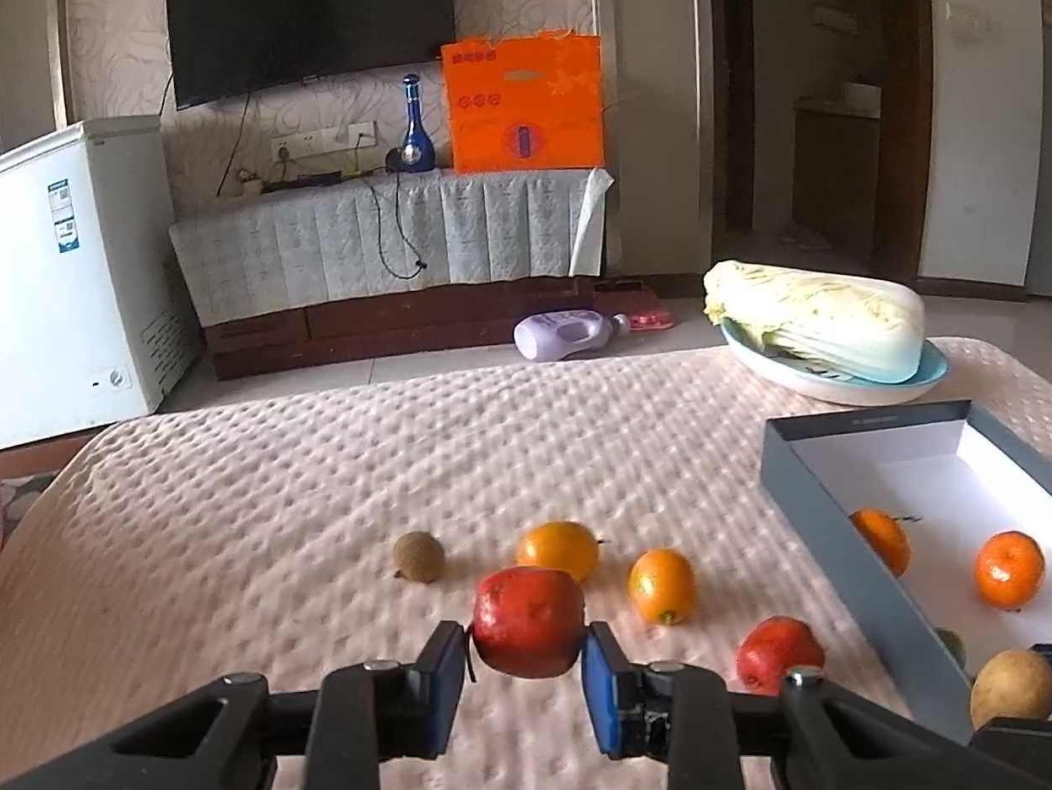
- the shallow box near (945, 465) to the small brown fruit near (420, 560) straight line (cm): 34.8
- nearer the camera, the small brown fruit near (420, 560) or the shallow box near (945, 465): small brown fruit
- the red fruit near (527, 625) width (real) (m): 0.027
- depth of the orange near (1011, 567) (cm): 23.7
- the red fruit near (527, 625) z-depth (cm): 14.3
